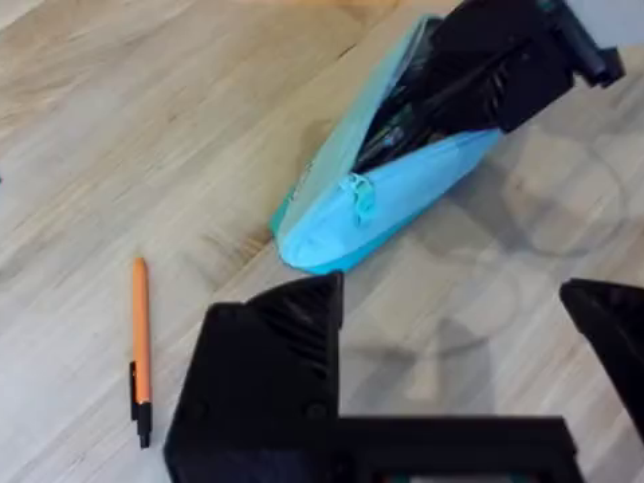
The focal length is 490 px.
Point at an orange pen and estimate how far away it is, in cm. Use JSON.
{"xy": [140, 341], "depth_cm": 38.3}
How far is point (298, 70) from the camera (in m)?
0.47
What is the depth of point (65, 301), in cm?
39.2
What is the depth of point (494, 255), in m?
0.44
